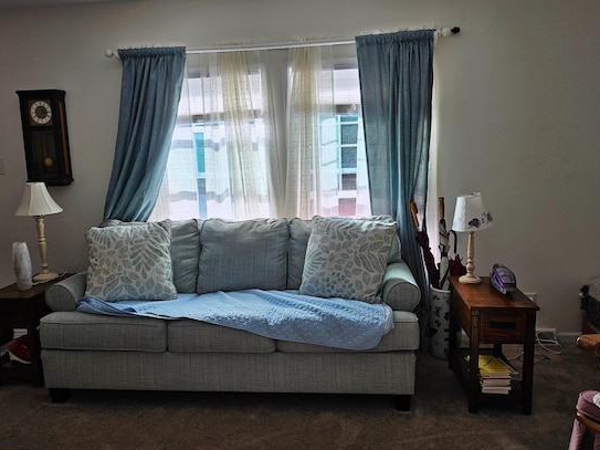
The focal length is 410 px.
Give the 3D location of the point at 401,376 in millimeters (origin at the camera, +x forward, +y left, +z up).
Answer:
(2003, -486, -724)

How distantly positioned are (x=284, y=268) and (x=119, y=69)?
179cm

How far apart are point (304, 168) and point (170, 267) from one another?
106 cm

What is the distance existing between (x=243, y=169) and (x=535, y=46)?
200 cm

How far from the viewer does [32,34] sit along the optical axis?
2.83m

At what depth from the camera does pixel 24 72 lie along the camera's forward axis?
2.88 meters

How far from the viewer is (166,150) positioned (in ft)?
9.11

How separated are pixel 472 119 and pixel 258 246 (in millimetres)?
1592

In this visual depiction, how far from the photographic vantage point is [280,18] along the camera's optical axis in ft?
8.82

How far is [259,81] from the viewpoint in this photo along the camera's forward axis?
2730 millimetres

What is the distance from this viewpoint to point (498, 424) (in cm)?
195

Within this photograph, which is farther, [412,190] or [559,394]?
[412,190]

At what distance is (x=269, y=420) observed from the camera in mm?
2018

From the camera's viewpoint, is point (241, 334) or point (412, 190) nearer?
point (241, 334)

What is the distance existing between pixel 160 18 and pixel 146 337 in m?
2.09

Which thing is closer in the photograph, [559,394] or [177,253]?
[559,394]

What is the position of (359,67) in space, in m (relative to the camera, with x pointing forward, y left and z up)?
(2.58, -0.38, 0.99)

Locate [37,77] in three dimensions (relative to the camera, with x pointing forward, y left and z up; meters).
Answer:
(2.88, 1.87, 1.05)

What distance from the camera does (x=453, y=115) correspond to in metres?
2.65

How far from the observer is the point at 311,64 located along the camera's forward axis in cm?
264

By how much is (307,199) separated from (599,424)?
187cm
